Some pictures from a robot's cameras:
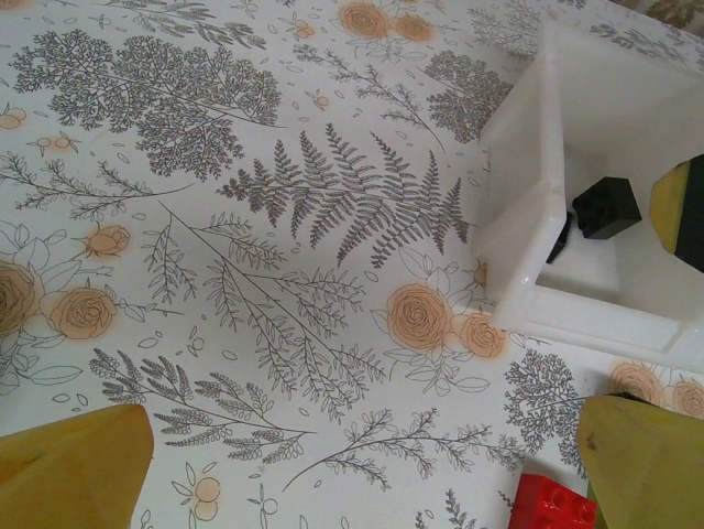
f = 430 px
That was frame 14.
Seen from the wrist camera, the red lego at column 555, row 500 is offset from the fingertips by 9.7 centimeters to the right.
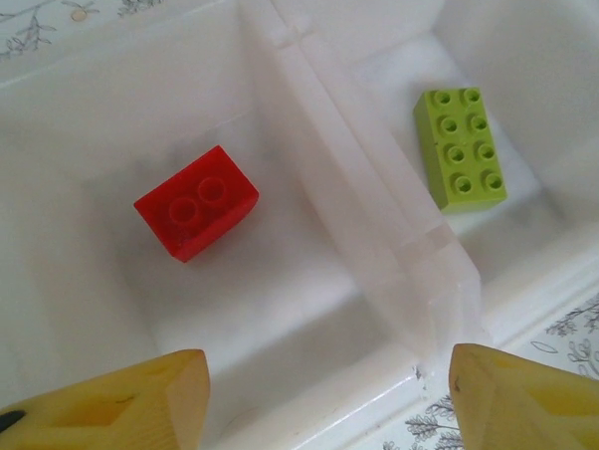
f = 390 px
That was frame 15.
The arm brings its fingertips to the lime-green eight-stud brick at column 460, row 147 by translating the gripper 6.7 centimeters to the right, 2.2 centimeters up and 12.2 centimeters forward.
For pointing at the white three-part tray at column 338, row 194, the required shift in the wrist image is up.
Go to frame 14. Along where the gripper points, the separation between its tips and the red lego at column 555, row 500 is 6.9 centimeters.
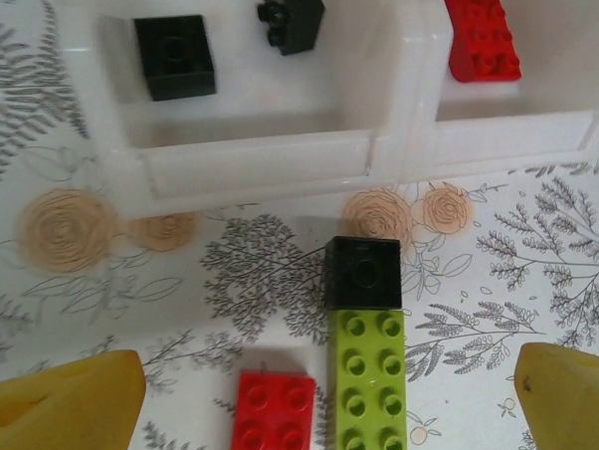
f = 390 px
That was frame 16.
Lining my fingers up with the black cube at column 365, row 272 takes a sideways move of 1.8 centimeters to the right.
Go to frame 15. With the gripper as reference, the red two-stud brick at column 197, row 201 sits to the left.
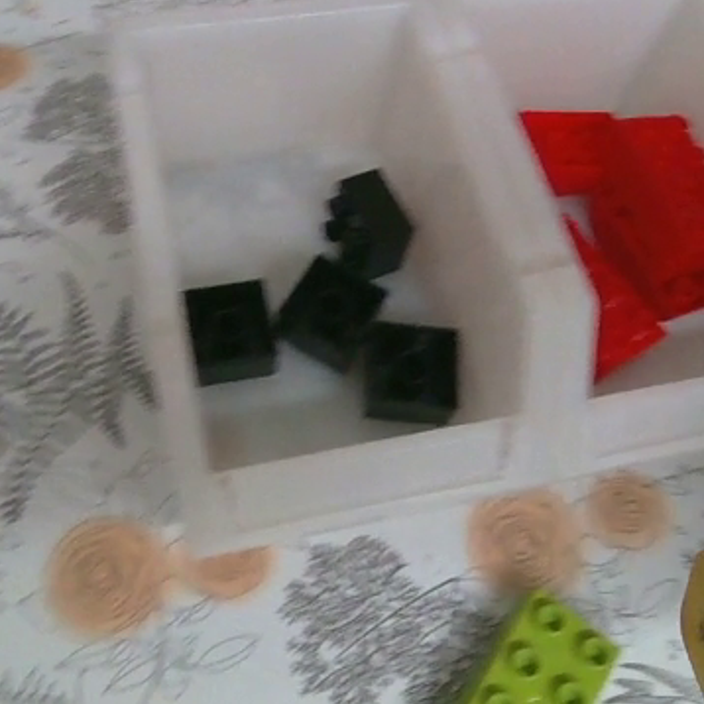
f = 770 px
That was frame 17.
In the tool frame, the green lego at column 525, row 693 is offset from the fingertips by 7.1 centimeters to the right, 13.4 centimeters down and 9.0 centimeters forward.
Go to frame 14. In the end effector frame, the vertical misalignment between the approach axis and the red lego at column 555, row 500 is 12.4 centimeters down.
